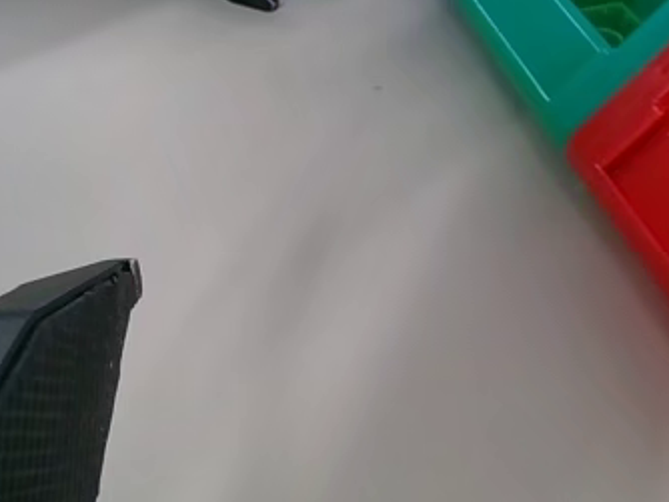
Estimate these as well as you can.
What's the z-distance of the surface at (91,389) from the camera? In cm, please.
=> ~8.6 centimeters.
Does the surface at (247,479) appear closer to the camera than the surface at (433,267) in this picture?
=> Yes.
For this image, determine the depth of the surface at (263,337). In cm, please.
=> ~21.4 centimeters.
Camera-to-surface at (247,175) range? In cm, please.
=> ~25.3 centimeters.
Can you tell how far the surface at (211,57) is from the camera? In cm, please.
=> ~29.1 centimeters.
